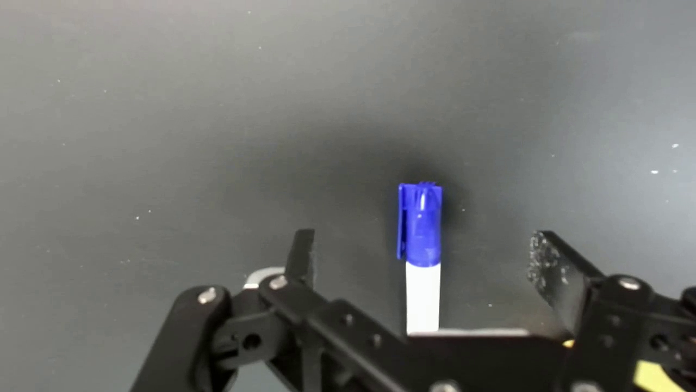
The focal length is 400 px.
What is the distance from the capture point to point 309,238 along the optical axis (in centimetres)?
14.6

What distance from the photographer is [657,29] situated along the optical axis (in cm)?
16.0

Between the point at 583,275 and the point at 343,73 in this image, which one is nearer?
the point at 583,275

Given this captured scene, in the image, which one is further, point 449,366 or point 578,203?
point 578,203

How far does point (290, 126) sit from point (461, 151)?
7.8cm

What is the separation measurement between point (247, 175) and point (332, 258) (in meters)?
0.058

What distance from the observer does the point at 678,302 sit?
113mm

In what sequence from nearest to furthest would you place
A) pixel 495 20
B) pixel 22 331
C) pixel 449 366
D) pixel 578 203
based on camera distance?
pixel 449 366, pixel 495 20, pixel 578 203, pixel 22 331

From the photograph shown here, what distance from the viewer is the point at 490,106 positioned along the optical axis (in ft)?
0.567

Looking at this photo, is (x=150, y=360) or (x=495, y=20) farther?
(x=495, y=20)

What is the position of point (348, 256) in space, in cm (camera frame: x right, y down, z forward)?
(-0.1, 2.9, 19.8)

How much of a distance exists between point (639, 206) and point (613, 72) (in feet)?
0.207

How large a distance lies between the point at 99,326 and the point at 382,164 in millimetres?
179

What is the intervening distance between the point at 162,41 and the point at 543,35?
160 mm

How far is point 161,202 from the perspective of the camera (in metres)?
0.194

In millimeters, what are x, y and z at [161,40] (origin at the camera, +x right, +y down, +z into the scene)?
(-81, -67, 171)

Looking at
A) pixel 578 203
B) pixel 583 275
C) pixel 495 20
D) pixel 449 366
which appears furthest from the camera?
pixel 578 203

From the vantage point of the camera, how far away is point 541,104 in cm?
17.1

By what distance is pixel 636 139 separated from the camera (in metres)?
0.174

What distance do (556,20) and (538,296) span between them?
128 millimetres

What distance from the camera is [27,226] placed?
0.664ft

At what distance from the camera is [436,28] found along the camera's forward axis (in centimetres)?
16.4

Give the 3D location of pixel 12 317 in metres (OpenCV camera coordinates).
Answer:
(-0.187, 0.066, 0.221)
